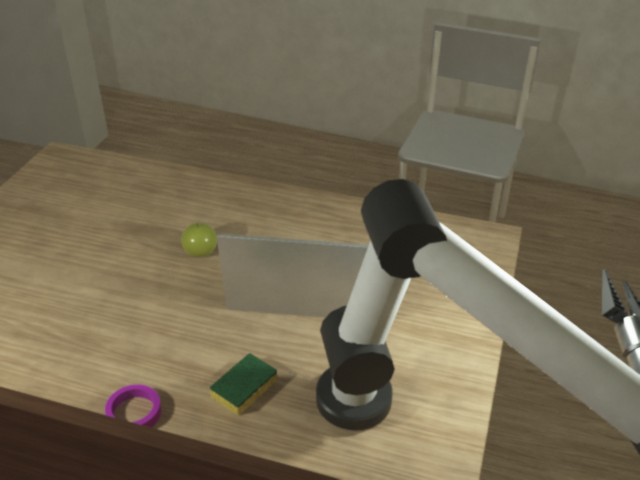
- farther object (the laptop near x=288, y=274 | the point at x=538, y=108): point at x=538, y=108
- depth offset the point at x=458, y=18 relative to the sponge near x=243, y=383 (meters): 1.97
- the point at x=592, y=189 → the laptop near x=288, y=274 length (meters): 2.53
- the point at x=592, y=189 camera range (meters): 3.63
